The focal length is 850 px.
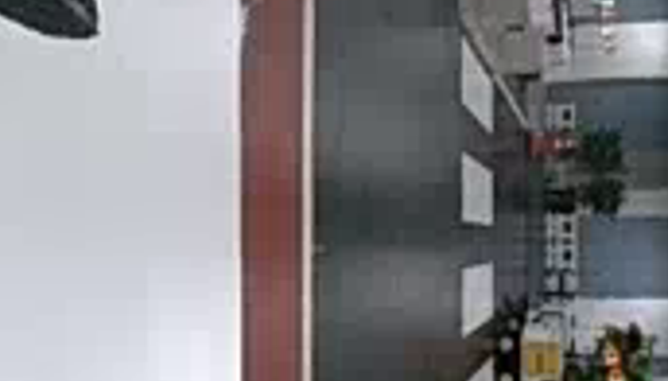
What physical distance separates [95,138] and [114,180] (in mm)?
27

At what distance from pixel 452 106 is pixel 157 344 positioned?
5.849m

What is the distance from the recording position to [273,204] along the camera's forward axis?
2.833 meters

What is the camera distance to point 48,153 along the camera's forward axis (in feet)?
1.309

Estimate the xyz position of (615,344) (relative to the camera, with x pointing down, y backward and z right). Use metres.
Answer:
(1.675, -8.867, 3.071)

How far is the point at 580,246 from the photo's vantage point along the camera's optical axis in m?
9.122

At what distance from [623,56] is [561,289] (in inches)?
104.90

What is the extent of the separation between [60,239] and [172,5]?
0.170m

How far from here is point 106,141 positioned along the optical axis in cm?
44.3

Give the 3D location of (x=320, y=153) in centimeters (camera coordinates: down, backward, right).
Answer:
(-14.1, -332.5, -4.4)

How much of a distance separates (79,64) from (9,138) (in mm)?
63

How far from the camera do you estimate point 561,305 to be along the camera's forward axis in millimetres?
9145

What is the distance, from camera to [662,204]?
8825 millimetres

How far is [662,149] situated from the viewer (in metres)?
8.872

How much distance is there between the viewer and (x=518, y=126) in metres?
9.374

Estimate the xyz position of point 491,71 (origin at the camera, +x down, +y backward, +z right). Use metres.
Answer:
(-1.156, -8.203, 1.554)

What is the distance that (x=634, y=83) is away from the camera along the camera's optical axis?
29.602 feet

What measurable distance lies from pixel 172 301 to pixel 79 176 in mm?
115
